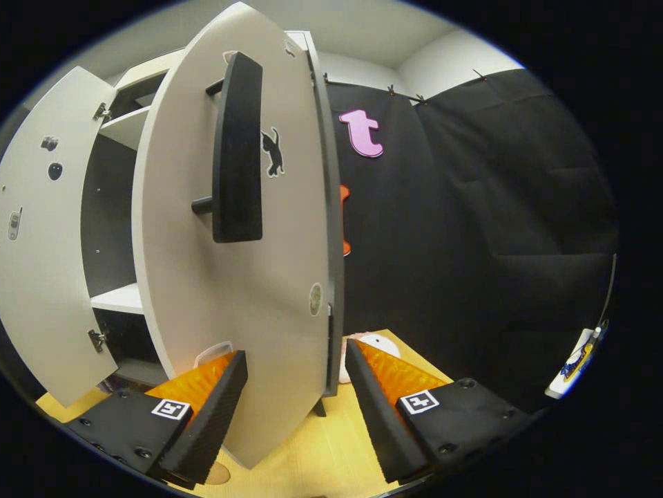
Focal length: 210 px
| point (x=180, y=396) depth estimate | 5.2 centimetres |
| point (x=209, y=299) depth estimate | 11.2 centimetres |
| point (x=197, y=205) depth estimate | 10.1 centimetres |
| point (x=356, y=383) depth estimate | 10.4 centimetres |
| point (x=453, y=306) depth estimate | 78.8 centimetres |
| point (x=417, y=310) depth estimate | 79.3 centimetres |
